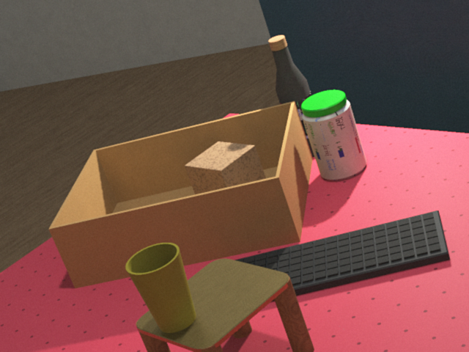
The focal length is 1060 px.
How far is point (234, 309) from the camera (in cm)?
135.1
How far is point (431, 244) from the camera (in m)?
1.538
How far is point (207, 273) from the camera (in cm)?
145.8
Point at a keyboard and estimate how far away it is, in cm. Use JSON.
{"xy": [359, 254], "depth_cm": 157.6}
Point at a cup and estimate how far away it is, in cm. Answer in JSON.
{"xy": [163, 285], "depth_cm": 131.1}
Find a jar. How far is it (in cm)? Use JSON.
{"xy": [333, 135], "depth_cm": 180.5}
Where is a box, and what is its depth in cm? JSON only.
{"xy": [224, 167], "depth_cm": 182.0}
